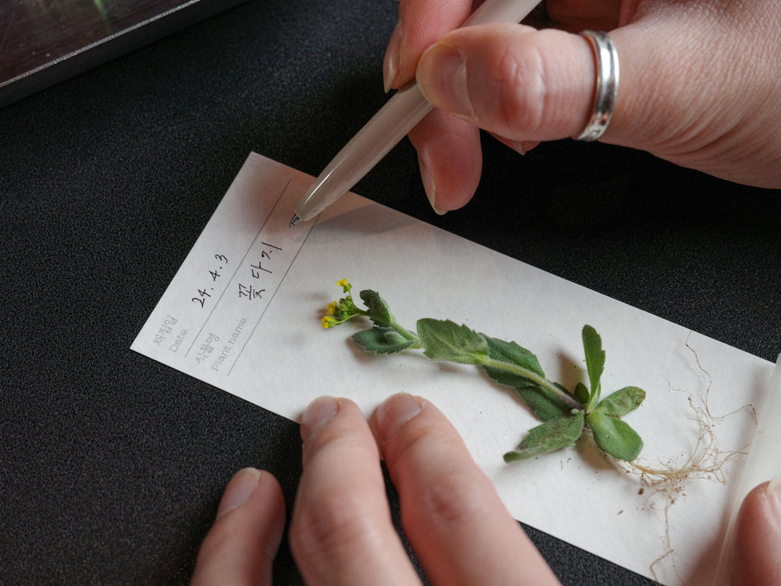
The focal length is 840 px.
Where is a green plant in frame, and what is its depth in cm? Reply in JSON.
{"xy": [510, 374], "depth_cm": 16.8}
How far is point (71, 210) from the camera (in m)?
0.18
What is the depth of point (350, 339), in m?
0.17
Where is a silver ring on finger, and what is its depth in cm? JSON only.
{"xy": [602, 84], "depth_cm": 14.0}
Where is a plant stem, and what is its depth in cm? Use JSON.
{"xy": [536, 381], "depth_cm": 16.8}
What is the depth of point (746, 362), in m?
0.17
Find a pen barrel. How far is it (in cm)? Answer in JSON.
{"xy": [365, 149], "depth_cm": 16.5}
